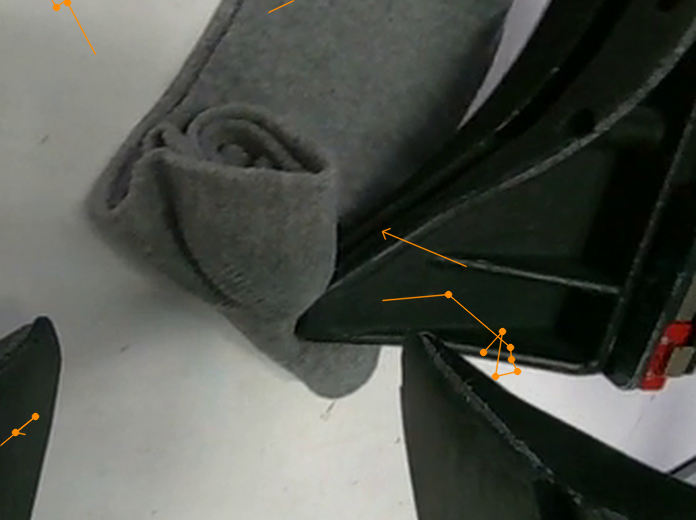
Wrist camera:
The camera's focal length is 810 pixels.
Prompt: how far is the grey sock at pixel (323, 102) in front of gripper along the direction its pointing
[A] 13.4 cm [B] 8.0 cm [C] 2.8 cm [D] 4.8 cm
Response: [B] 8.0 cm

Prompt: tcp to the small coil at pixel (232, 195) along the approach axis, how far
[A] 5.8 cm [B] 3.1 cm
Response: [B] 3.1 cm

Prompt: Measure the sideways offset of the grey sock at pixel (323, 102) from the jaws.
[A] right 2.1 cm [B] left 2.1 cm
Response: [A] right 2.1 cm

